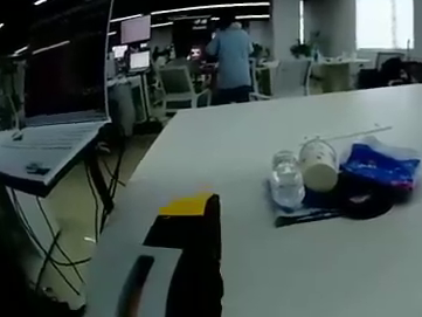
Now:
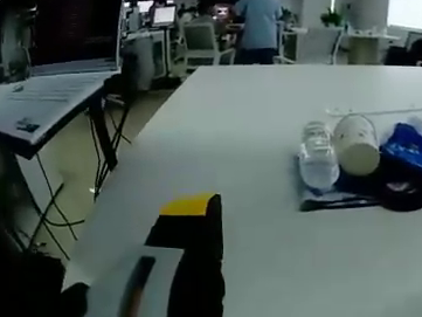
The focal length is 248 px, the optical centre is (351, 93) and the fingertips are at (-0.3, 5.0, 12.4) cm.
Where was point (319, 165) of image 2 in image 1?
[288, 187]
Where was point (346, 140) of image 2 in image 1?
[307, 164]
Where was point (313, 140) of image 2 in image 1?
[282, 167]
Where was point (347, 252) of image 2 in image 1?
[316, 256]
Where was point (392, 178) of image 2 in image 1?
[354, 192]
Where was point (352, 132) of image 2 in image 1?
[311, 156]
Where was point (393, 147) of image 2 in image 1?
[352, 166]
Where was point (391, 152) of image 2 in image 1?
[349, 170]
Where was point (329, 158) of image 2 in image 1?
[296, 180]
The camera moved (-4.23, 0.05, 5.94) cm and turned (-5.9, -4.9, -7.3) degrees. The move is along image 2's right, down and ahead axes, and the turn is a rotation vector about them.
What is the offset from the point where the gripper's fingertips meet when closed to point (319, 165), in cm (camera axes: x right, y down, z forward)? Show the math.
In image 1: (288, 187)
Lens distortion: too large to triangulate
Depth by eye ~ 32.6 cm
Right of the camera ~ -4.4 cm
Down from the camera ~ 9.9 cm
From the fingertips = (right, down, depth) - fingertips = (-4.4, 9.9, 32.6) - (-0.3, 5.0, 12.4) = (-4.1, 4.9, 20.2) cm
Between the fingers? no
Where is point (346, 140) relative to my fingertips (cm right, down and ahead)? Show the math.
In image 1: (307, 164)
Lens distortion: too large to triangulate
Depth by eye ~ 32.7 cm
Right of the camera ~ -0.7 cm
Down from the camera ~ 6.4 cm
From the fingertips = (right, down, depth) - fingertips = (-0.7, 6.4, 32.7) - (-0.3, 5.0, 12.4) = (-0.4, 1.4, 20.3) cm
Between the fingers? no
